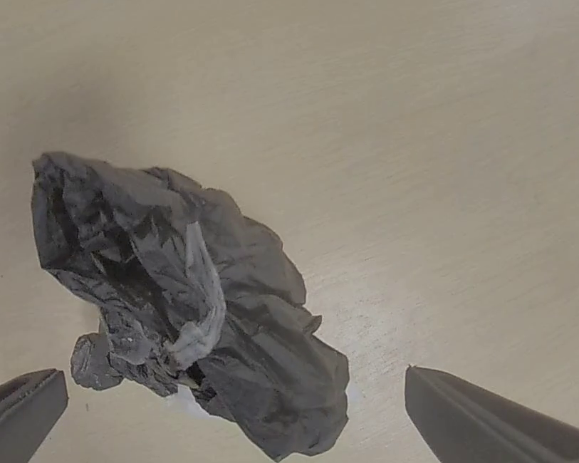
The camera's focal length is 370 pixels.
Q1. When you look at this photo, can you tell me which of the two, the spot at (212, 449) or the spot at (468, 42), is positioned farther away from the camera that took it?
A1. The spot at (468, 42)

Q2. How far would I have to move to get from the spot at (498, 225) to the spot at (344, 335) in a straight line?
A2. 5.5 inches

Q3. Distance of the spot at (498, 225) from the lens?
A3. 10.3 inches

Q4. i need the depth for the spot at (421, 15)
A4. 10.6 inches

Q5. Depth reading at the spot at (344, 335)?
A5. 9.6 inches

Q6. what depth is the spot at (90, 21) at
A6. 9.5 inches

